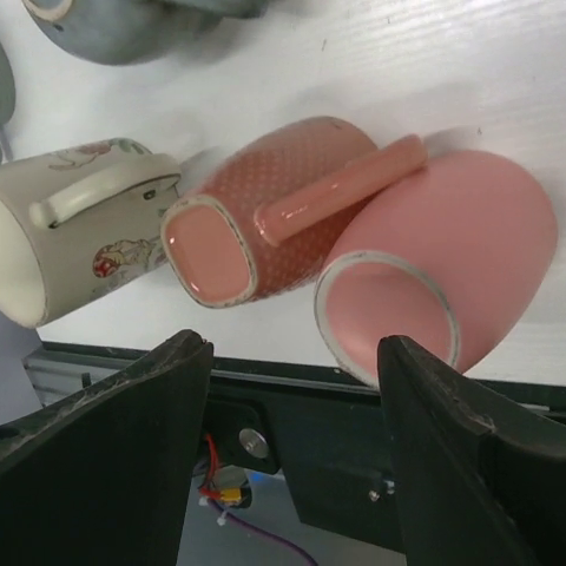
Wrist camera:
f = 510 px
Distance from the fingertips to the salmon mug @ column 255, row 226: 6.9 cm.
